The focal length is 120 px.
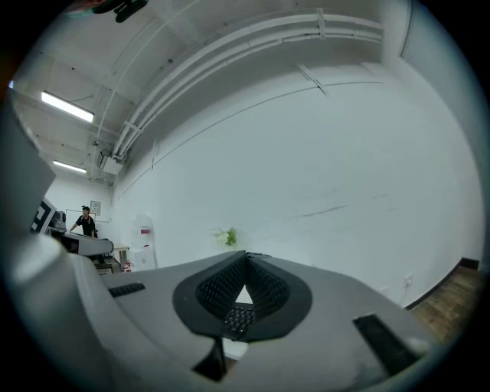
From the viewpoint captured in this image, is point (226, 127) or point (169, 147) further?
point (169, 147)

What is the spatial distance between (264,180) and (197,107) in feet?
5.219

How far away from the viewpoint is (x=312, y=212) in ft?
2.196

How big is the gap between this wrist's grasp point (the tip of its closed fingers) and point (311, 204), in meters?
0.720

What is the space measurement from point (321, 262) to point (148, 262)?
1.909 meters

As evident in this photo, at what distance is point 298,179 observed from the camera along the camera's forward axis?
744 millimetres

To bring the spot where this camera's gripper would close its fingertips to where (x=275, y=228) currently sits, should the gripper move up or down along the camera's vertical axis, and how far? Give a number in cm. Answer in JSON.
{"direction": "down", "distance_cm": 18.4}

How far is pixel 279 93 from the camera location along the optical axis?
3.043 feet

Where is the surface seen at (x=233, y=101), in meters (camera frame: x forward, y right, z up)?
(1.152, -0.146, 1.087)

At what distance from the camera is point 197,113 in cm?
138.3

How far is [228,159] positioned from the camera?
3.275 ft

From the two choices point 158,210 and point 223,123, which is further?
point 158,210

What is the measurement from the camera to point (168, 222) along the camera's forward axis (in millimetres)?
1194

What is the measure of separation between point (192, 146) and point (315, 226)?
145.6 cm

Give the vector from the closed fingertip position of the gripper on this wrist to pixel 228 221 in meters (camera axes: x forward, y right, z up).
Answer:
(0.780, -0.120, -0.164)

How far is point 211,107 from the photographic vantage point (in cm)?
129.3

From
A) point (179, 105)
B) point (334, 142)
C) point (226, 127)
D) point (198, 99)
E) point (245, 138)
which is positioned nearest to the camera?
point (334, 142)

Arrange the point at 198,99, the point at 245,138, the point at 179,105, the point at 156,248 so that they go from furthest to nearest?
the point at 179,105 > the point at 198,99 > the point at 156,248 > the point at 245,138

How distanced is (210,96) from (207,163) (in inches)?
46.39

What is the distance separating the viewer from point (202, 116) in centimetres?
131.7

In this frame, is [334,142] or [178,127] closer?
[334,142]

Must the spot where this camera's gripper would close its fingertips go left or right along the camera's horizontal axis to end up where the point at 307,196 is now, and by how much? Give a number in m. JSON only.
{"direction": "right", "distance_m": 0.411}

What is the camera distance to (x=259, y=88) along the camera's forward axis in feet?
3.431

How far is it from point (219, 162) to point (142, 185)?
5.993ft

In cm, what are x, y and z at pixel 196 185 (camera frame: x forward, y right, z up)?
(109.7, -48.9, 7.6)

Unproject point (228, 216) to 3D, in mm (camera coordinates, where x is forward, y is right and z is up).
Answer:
(897, -134, -183)

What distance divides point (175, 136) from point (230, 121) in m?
1.031
